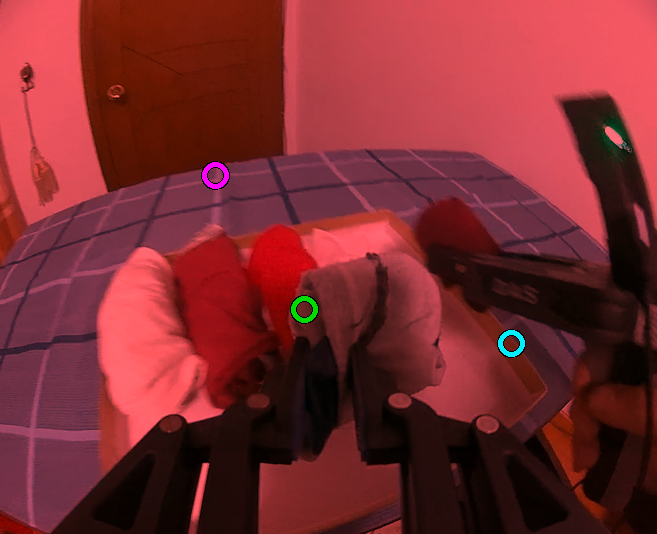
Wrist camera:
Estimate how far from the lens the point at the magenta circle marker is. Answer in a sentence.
Measured from the camera, the point at the magenta circle marker is 47.9 cm away.

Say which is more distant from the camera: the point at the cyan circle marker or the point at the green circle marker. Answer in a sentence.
In this photo, of the point at the cyan circle marker and the point at the green circle marker, the more distant one is the point at the cyan circle marker.

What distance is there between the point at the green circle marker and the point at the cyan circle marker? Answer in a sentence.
The estimated distance from the point at the cyan circle marker to the point at the green circle marker is 18.2 cm.

